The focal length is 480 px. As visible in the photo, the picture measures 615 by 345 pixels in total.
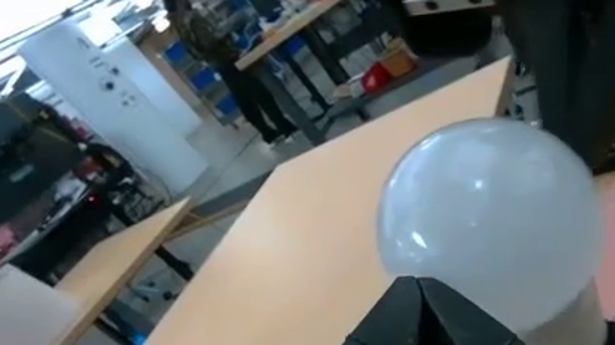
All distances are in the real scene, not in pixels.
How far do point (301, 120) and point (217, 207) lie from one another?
150.0 centimetres

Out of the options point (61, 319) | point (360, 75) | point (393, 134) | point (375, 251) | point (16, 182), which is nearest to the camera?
point (375, 251)

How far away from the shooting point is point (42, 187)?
2275mm

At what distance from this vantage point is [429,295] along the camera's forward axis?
0.089 meters

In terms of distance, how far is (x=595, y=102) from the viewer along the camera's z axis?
0.423 feet

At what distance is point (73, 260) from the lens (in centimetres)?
232.0

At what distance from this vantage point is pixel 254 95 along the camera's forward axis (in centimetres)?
374.3

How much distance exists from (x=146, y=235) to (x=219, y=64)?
238.6 cm

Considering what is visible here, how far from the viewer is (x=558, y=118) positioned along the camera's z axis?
13.4 centimetres

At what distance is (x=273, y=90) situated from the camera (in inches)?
113.66

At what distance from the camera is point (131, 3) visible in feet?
16.189

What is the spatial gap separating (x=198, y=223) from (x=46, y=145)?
76.08 inches

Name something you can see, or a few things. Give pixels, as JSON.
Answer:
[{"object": "bulb", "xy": [490, 232]}]

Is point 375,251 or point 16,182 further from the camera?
point 16,182

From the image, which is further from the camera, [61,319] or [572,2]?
[61,319]

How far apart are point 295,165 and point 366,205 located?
480 millimetres

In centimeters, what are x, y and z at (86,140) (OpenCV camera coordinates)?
(-99.5, -13.7, 236.0)

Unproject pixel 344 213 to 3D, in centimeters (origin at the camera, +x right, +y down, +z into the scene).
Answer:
(6.8, 7.4, 85.7)
